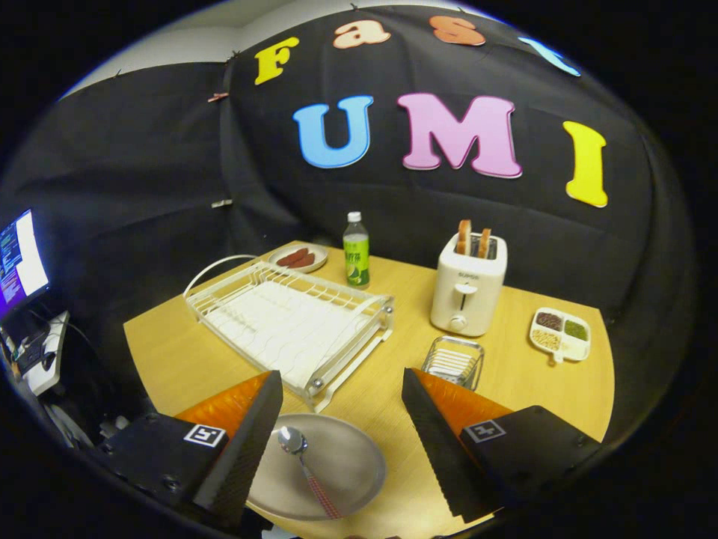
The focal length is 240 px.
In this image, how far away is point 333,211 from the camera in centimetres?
85.8

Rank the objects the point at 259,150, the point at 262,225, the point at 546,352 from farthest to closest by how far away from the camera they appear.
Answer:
the point at 262,225, the point at 259,150, the point at 546,352

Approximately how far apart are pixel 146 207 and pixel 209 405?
101.3 cm

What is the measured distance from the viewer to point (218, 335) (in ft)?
1.40

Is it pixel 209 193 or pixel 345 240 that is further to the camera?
pixel 209 193

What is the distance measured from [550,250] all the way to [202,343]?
0.94m

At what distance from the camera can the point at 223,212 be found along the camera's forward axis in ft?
3.18

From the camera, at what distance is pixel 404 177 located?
68.0cm

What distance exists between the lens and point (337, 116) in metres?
0.66

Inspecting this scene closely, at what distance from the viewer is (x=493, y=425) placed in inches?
2.47

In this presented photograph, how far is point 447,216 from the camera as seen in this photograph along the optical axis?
680 millimetres

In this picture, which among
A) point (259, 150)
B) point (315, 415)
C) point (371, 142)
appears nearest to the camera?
point (315, 415)

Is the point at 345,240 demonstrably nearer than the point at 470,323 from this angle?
No

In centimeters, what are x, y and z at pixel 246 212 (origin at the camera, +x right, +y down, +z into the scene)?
(-51.3, -30.4, 101.8)

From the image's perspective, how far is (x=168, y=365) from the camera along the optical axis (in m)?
0.34

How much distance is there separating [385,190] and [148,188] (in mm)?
908

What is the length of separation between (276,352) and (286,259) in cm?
41.8

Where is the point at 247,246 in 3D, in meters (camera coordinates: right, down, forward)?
(-0.523, -0.129, 1.073)

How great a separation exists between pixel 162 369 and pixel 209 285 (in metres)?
0.35

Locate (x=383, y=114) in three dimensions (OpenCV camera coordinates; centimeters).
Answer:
(8.2, -54.3, 60.1)

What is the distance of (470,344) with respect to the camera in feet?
0.93

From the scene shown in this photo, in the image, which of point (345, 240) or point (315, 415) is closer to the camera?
point (315, 415)

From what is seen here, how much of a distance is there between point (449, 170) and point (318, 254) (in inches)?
19.82
